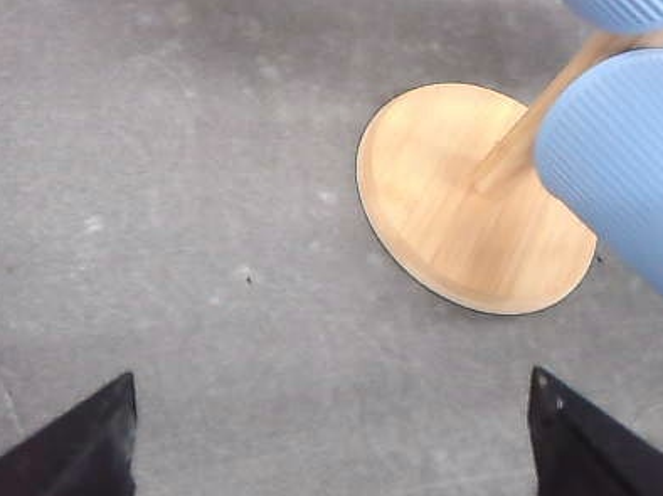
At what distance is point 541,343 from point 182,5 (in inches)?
11.30

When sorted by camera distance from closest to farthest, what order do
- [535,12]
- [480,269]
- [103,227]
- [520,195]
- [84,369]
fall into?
[84,369] < [103,227] < [480,269] < [520,195] < [535,12]

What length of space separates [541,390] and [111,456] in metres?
0.068

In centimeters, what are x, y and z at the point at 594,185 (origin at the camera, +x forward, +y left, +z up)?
(29.4, -10.1, 2.4)

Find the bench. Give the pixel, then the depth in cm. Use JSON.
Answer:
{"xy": [27, 147], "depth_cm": 38.2}

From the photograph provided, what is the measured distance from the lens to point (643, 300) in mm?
462

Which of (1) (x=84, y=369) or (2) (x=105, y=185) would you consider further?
(2) (x=105, y=185)

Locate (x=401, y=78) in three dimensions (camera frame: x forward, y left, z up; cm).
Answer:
(48.3, -4.5, 10.9)

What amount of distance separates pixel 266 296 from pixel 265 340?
0.023 meters

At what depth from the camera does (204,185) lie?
40.4 cm

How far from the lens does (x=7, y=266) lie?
0.352 meters

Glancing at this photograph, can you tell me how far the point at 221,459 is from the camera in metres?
0.344

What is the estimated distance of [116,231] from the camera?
1.236 feet

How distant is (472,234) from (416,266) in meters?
0.040

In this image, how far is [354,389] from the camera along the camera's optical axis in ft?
1.240

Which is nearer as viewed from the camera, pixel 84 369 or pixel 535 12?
pixel 84 369

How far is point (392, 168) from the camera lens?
43.2 centimetres

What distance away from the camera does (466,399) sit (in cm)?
39.5
